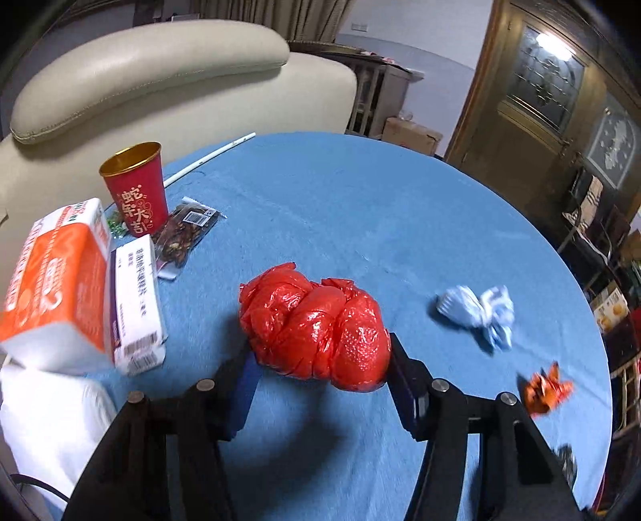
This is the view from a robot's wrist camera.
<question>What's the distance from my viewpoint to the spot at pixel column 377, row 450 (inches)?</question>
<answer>about 4.9 in</answer>
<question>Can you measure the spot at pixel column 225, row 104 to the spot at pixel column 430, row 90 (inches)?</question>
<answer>about 88.1 in</answer>
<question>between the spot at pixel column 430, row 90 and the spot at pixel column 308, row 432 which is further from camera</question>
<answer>the spot at pixel column 430, row 90</answer>
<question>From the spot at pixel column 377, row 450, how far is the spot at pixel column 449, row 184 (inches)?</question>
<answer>about 17.5 in</answer>
